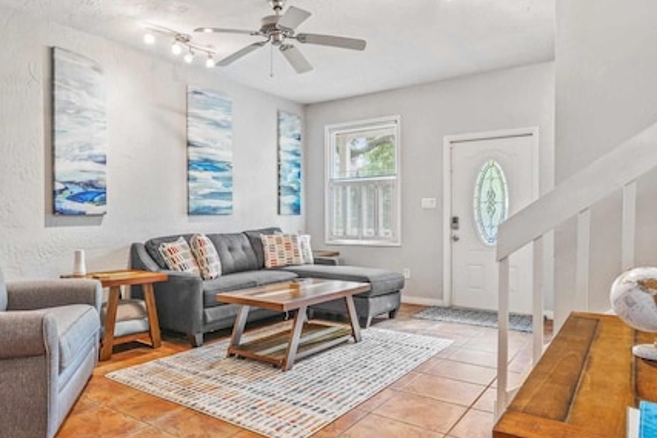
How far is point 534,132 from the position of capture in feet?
16.7

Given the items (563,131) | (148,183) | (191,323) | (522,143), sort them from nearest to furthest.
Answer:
(563,131) < (191,323) < (148,183) < (522,143)

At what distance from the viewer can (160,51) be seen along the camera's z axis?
4313 millimetres

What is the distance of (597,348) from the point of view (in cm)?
135

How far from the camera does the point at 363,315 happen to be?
444 cm

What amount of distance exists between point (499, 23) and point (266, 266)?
3109 millimetres

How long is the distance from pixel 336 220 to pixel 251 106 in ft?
6.13

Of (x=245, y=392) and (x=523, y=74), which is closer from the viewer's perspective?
(x=245, y=392)

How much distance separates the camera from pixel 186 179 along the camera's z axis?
4.79 meters

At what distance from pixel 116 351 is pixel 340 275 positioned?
7.07ft

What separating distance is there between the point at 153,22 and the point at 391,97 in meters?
3.12

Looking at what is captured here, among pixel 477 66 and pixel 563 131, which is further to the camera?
pixel 477 66

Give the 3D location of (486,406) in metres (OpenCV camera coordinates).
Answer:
(0.84, 1.02, 2.72)

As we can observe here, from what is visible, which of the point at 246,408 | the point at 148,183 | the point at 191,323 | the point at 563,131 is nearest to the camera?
the point at 246,408

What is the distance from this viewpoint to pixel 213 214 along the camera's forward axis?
5.07m

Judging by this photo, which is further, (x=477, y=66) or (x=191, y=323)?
(x=477, y=66)

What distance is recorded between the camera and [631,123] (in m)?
2.81

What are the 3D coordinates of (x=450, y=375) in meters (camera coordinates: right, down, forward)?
(0.77, 1.01, 3.21)

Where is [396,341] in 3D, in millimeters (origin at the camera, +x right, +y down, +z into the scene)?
(529, 997, 3981)

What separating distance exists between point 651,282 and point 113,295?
3133 mm

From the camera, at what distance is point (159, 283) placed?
3926 mm

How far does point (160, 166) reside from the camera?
4.53 metres

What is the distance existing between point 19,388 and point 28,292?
3.25 ft
